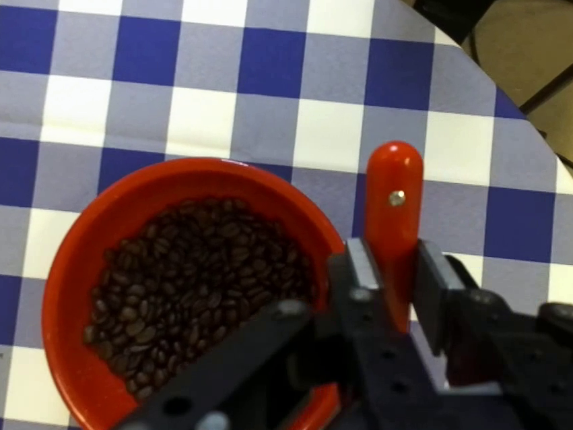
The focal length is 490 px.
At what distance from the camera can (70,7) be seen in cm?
32.6

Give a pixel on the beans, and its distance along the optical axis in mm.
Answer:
(198, 286), 299 mm

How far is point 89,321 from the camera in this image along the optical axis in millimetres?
283

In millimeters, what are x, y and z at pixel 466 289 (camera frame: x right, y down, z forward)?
(49, 20, 133)

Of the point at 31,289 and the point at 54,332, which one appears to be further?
the point at 31,289

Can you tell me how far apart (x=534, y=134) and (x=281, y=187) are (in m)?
0.170

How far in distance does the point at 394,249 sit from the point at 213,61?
0.691ft

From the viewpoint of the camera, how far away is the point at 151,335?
11.23 inches

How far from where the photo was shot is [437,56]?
0.313m

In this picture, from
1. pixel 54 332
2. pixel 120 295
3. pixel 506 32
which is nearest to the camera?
pixel 54 332

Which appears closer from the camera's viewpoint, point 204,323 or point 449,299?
point 449,299

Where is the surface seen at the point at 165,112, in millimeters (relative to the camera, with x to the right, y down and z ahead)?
(-78, -65, 319)

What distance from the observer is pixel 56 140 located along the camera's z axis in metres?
0.321

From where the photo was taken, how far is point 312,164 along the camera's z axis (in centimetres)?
31.2

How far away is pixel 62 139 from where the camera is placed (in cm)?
32.1

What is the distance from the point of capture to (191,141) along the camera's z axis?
31.7cm

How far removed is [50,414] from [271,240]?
0.177 meters

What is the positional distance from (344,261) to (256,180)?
0.380 ft
